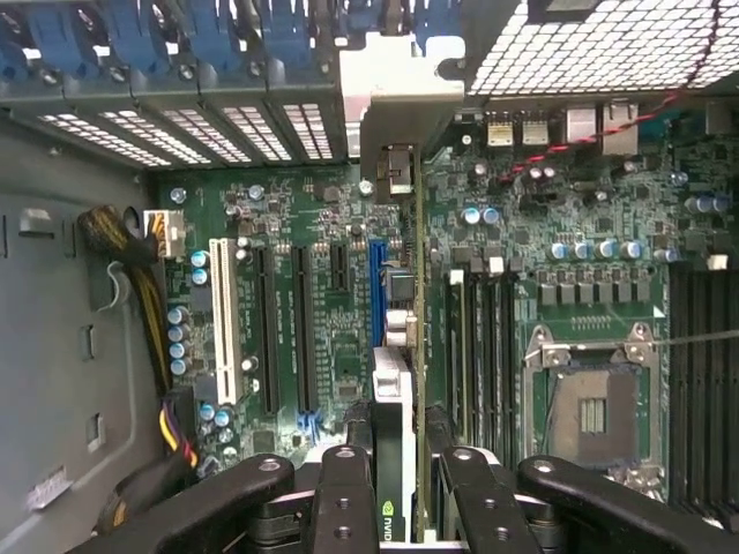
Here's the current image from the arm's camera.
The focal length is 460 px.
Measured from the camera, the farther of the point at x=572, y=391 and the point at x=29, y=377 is the point at x=572, y=391.
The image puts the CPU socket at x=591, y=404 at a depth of 24.9 centimeters.
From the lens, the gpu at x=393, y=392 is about 13.6 centimeters away.
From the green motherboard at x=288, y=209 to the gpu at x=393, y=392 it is 13.8 centimeters.
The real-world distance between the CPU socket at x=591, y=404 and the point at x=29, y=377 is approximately 26.0 centimeters.
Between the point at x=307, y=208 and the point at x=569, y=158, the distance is 14.2 centimeters.
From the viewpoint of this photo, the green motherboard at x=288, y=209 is 24.3 centimeters away.
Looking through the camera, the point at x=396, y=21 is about 12.9 centimeters away.
